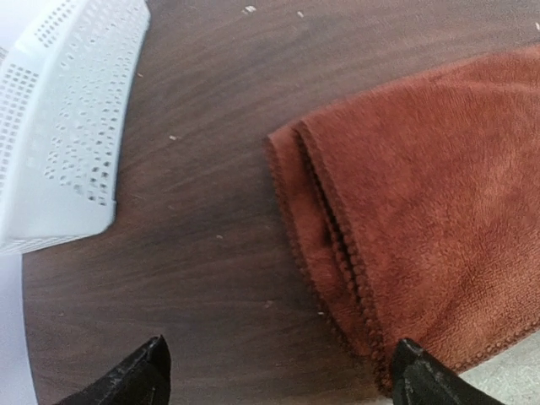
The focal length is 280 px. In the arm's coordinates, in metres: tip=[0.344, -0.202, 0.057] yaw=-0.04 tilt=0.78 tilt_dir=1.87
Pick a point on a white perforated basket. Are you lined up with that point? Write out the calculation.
White perforated basket: pixel (68, 67)
Spot straight below the gripper: (308, 339)
Gap right in the picture ≈ -0.135 m
Gap up in the picture ≈ 0.154 m
Picture right, in the arm's axes = (cos(yaw), sin(yaw)) = (cos(-0.04), sin(-0.04)) = (0.999, -0.040)
Picture up, in the arm's axes = (-sin(yaw), cos(yaw)) = (0.040, 0.999)
Move = gap right · picture right + gap up · picture up = -0.135 · (0.999, -0.040) + 0.154 · (0.040, 0.999) = (-0.129, 0.159) m
New position = tip + move = (0.344, -0.202) + (-0.129, 0.159) = (0.215, -0.043) m
Length of the move = √((-0.129)² + 0.159²) = 0.205 m
Lined up (within 0.02 m)? 0.205 ≥ 0.02, so no
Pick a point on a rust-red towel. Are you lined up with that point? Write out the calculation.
Rust-red towel: pixel (407, 181)
Spot straight below the gripper: (308, 339)
Gap right in the picture ≈ 0.053 m
Gap up in the picture ≈ 0.074 m
Picture right, in the arm's axes = (cos(yaw), sin(yaw)) = (cos(-0.04), sin(-0.04)) = (0.999, -0.040)
Picture up, in the arm's axes = (-sin(yaw), cos(yaw)) = (0.040, 0.999)
Move = gap right · picture right + gap up · picture up = 0.053 · (0.999, -0.040) + 0.074 · (0.040, 0.999) = (0.056, 0.072) m
New position = tip + move = (0.344, -0.202) + (0.056, 0.072) = (0.400, -0.130) m
Length of the move = √(0.056² + 0.072²) = 0.091 m
Lined up (within 0.02 m)? 0.091 ≥ 0.02, so no
